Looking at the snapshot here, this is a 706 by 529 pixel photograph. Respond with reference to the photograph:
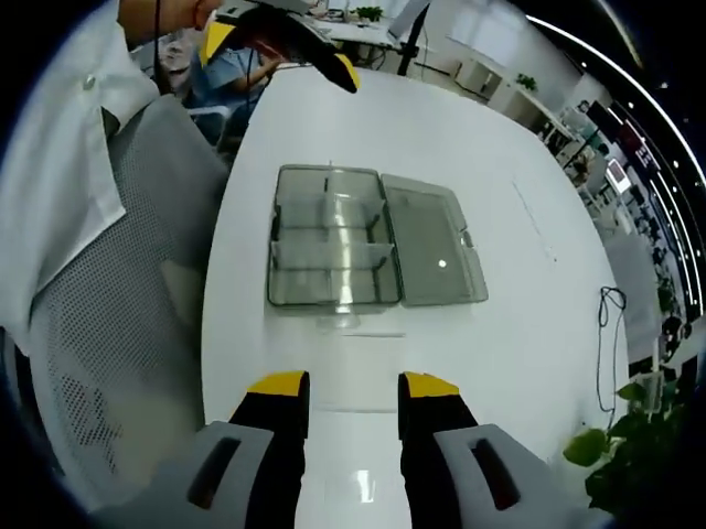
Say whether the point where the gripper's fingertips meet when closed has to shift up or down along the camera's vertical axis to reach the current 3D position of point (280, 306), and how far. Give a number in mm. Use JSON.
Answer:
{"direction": "up", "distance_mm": 32}

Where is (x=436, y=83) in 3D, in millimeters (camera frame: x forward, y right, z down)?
(2742, 1357, -3070)

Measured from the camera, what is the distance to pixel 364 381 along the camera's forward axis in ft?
0.682

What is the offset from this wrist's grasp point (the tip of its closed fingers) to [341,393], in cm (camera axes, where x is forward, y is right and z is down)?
(7.3, -1.6, 5.6)

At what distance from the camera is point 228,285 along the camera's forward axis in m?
0.219

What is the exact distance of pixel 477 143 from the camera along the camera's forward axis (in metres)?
0.463

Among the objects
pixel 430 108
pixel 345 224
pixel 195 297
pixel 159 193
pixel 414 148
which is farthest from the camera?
pixel 430 108

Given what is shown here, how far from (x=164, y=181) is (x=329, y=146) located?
0.823 ft

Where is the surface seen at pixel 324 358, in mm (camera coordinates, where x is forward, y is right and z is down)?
(211, -28, 85)

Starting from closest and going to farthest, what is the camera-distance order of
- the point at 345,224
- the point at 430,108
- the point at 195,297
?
1. the point at 195,297
2. the point at 345,224
3. the point at 430,108

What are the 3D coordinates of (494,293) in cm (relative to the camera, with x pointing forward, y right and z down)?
(28.2, 19.6, 3.3)

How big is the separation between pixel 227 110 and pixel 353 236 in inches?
32.46

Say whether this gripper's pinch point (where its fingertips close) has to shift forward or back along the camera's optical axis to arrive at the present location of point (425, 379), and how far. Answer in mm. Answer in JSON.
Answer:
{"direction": "back", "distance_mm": 32}

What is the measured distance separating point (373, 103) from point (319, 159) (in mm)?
270

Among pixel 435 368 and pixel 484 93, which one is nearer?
pixel 435 368

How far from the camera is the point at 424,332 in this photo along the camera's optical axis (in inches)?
9.48

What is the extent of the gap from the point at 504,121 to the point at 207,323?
110.5 cm

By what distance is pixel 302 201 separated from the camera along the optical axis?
0.277 m

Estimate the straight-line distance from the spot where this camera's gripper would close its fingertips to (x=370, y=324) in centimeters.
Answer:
10.8

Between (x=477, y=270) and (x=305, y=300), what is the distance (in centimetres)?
20.1

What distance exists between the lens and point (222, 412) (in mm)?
166

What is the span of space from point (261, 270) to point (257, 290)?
22 mm

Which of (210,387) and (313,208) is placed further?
(313,208)

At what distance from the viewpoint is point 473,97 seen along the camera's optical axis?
292.4 cm

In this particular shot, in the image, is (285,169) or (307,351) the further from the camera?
(285,169)

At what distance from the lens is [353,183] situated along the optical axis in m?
0.272

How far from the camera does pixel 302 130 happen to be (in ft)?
1.130
